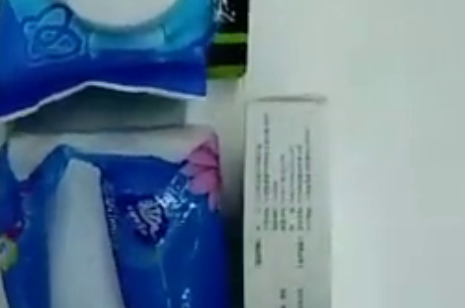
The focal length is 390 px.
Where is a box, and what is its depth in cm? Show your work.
Position in the image: (289, 221)
Opposite edges: (244, 269), (330, 269)
Apparent size = 330 - 244 = 86 px
Actual size ≈ 2.8 cm
Depth = focal length · actual size / apparent size = 390 · 2.8 / 86 = 12.7 cm
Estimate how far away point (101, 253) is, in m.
0.114
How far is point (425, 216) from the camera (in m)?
0.200
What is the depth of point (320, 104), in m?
0.130
